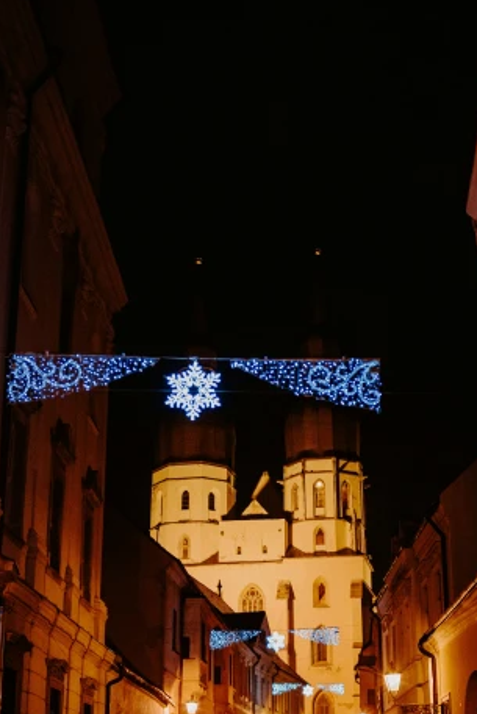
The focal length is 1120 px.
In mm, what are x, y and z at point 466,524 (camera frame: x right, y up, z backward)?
(4742, -3476, -22990)

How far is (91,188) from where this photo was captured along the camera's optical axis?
22791 mm

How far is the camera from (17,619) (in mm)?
17542

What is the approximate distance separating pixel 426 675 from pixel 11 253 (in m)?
15.6

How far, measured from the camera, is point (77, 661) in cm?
2249

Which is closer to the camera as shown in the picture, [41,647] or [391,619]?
[41,647]

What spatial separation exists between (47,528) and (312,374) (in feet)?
28.0

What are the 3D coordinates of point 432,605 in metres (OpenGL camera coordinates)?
(4.66, -5.97, -26.62)

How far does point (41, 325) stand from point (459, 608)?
9.08 m

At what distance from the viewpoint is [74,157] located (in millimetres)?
21170

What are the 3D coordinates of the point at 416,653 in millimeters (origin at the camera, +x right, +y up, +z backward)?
(4596, -7660, -28599)

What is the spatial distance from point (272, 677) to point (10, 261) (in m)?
59.2

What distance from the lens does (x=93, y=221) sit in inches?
929

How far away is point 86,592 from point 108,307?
6.78 meters

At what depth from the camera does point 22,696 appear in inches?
699

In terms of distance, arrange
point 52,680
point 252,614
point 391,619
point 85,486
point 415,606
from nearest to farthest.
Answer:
point 52,680
point 85,486
point 415,606
point 391,619
point 252,614

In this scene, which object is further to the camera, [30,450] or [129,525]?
[129,525]

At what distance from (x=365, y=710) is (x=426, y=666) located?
25.6m

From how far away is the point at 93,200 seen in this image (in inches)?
903

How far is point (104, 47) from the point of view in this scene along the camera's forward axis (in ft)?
80.8

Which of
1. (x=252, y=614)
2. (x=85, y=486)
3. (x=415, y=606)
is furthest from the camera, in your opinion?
(x=252, y=614)

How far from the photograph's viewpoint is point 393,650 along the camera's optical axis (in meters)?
35.4

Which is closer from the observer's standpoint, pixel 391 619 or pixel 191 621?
pixel 391 619
